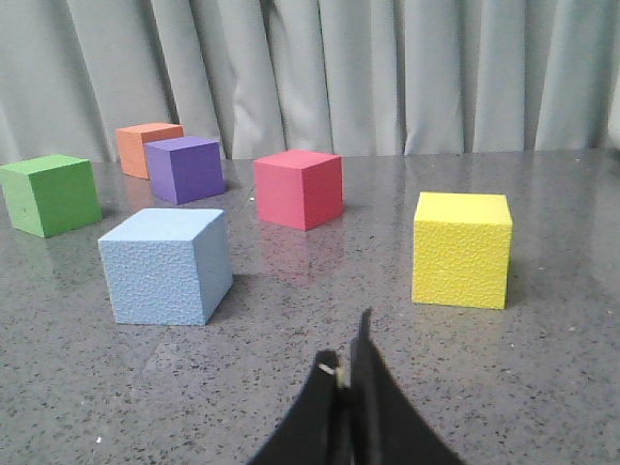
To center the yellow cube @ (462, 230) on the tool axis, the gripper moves 7.2 cm right and 3.6 cm down.
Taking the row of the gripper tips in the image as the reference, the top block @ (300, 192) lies above it.
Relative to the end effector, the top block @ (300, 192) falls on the left.
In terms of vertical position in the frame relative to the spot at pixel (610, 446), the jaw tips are further up.
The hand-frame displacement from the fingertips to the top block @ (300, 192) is 4.0 cm left, 5.3 cm down and 36.4 cm forward.
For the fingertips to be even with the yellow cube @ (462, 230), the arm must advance 21.2 cm.
